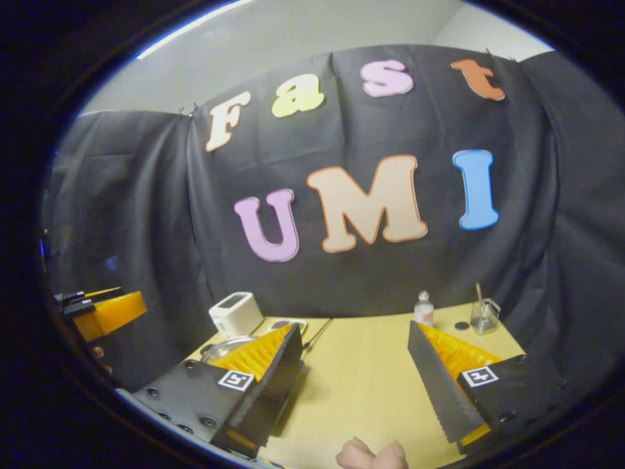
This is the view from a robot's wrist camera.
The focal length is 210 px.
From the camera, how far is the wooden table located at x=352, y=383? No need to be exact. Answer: 0.42 m.
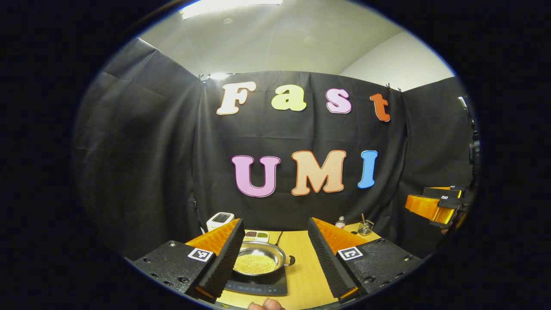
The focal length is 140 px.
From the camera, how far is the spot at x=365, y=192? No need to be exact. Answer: 0.78 m.
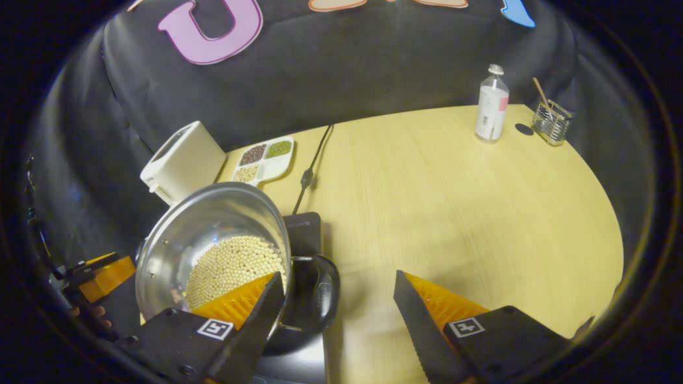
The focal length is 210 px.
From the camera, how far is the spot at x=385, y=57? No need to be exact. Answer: 0.37 m.
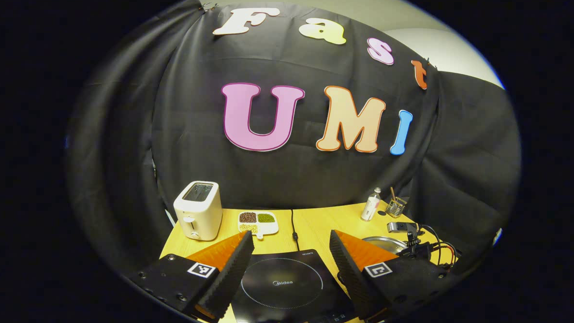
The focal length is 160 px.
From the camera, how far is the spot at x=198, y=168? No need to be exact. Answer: 0.57 m.
